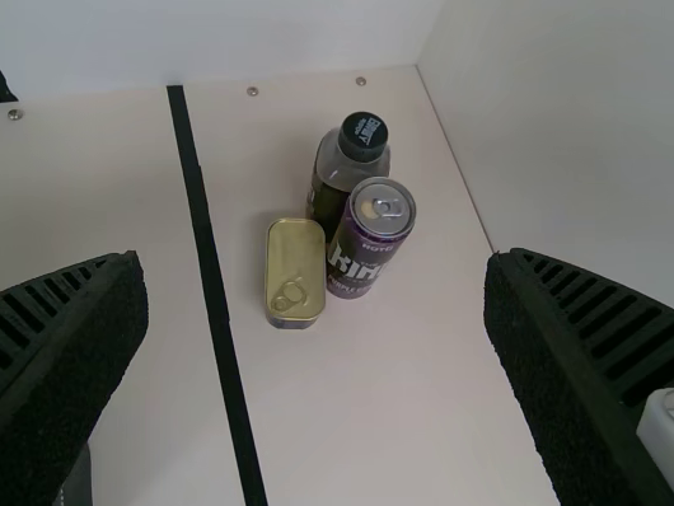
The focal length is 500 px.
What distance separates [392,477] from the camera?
0.462 metres

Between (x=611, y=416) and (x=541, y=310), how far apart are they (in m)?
0.024

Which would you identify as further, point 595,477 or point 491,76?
point 491,76

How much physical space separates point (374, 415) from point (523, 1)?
16.26 inches

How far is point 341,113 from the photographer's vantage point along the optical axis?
2.013 ft

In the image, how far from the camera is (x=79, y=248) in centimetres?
49.4

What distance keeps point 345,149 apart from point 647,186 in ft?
0.771

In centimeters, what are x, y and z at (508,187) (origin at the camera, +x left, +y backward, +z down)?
(-18.4, -52.9, -7.0)

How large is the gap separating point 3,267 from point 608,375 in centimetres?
53.5

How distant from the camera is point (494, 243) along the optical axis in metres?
0.574

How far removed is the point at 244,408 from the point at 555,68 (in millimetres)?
415

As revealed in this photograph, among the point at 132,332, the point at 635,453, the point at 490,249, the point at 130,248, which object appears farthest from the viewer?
the point at 490,249

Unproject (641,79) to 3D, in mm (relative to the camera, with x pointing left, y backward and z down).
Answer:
(-223, -352, -127)

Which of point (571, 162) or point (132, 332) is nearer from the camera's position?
point (132, 332)

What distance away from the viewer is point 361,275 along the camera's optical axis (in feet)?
1.486

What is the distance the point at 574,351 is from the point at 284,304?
1.287ft

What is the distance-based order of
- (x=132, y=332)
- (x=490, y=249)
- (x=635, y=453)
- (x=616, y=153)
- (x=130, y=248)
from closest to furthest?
(x=635, y=453) < (x=132, y=332) < (x=616, y=153) < (x=130, y=248) < (x=490, y=249)

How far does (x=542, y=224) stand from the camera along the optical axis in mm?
490

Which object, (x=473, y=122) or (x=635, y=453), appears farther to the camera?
(x=473, y=122)

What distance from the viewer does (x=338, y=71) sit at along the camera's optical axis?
0.639 m

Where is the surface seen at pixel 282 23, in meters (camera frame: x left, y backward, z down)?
(0.060, -0.544, -0.254)

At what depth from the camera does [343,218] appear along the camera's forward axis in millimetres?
411

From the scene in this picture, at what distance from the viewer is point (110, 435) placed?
43.7 centimetres
